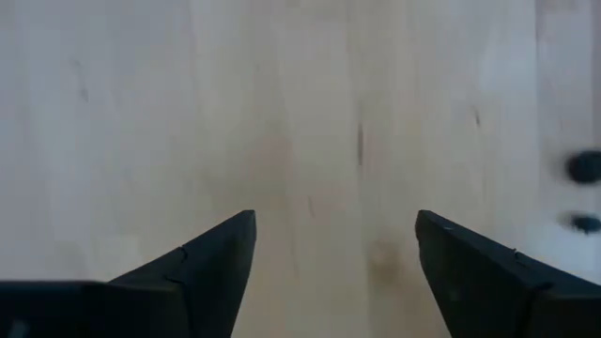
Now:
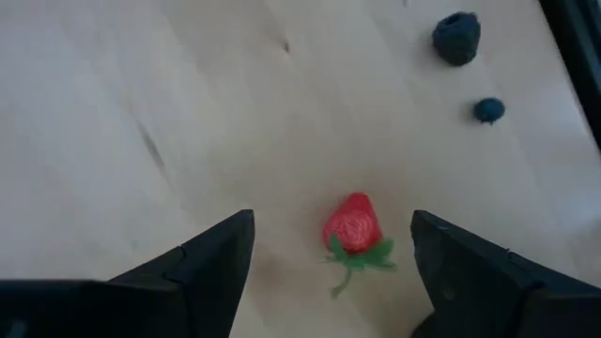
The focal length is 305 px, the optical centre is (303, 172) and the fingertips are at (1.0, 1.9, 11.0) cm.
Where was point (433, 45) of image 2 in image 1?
[567, 164]
